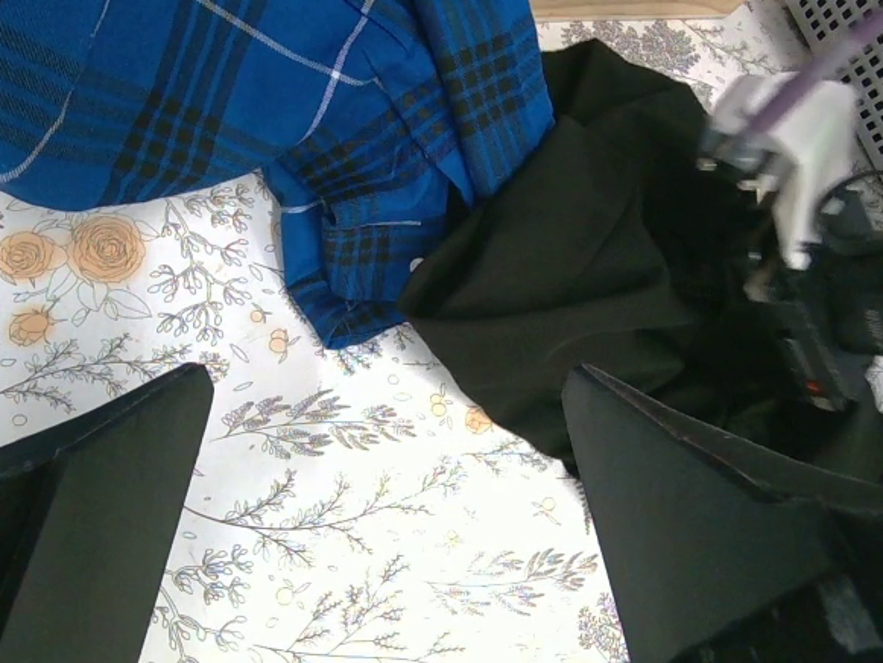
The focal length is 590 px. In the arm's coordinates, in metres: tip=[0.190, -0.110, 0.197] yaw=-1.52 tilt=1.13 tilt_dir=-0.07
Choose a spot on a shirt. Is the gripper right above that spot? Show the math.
Shirt: pixel (117, 69)
Spot straight below the gripper: (309, 419)
Offset right in the picture ≈ -0.086 m
Offset up in the picture ≈ 0.118 m
Picture right, in the arm's axes = (cos(yaw), sin(yaw)) = (cos(-1.52), sin(-1.52)) = (0.051, -0.999)
Picture up, in the arm's axes = (-sin(yaw), cos(yaw)) = (0.999, 0.051)
Move = offset right × picture right + offset up × picture up = -0.086 × (0.051, -0.999) + 0.118 × (0.999, 0.051) = (0.113, 0.092) m
Target = tip + move = (0.190, -0.110) + (0.113, 0.092) = (0.303, -0.018) m
Length of the move = √(0.113² + 0.092²) = 0.146 m
Lined up (within 0.02 m)? 0.146 ≥ 0.02, so no
